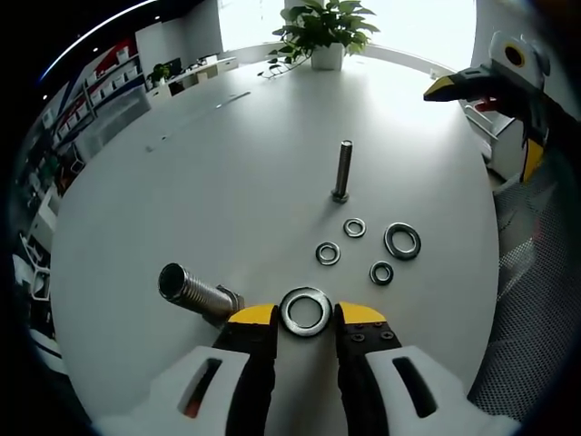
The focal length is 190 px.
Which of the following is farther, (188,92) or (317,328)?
(188,92)

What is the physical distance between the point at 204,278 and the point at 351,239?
125mm

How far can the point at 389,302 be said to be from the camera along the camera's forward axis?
0.12 m

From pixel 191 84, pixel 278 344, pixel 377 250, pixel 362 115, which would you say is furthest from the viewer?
pixel 191 84

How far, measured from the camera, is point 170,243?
15.5 centimetres

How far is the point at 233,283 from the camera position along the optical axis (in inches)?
5.26

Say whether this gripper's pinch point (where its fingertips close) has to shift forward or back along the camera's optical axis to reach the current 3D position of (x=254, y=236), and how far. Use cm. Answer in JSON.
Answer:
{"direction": "forward", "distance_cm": 4.2}

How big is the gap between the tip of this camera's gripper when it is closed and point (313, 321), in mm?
9

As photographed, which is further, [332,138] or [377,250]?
[332,138]

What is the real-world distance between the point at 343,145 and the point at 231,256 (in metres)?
0.12

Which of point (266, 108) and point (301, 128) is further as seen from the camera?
point (266, 108)

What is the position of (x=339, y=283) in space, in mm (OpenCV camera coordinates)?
(26, 45, 132)

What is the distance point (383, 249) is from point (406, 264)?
24mm

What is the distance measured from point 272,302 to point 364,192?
5.24 inches

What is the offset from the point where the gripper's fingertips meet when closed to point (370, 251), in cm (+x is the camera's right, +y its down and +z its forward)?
(5.0, -3.5, 3.1)

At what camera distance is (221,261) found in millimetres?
145

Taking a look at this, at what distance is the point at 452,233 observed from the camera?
0.497 ft

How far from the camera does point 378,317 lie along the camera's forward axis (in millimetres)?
83

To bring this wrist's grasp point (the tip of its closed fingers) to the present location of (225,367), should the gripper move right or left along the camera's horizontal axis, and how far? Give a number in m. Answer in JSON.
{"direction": "left", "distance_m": 0.031}

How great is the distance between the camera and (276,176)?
0.20m

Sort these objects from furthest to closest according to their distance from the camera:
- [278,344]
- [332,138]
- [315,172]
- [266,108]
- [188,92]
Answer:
[188,92] > [266,108] > [332,138] > [315,172] > [278,344]

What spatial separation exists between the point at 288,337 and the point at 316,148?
0.686ft

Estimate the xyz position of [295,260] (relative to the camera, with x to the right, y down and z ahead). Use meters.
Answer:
(-0.006, 0.029, 0.145)

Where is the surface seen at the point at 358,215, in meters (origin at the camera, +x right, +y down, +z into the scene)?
(0.049, -0.006, 0.168)

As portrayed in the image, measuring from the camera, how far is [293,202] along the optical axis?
0.18m

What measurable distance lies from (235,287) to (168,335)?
7.6cm

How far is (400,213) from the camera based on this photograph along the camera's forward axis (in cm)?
16.8
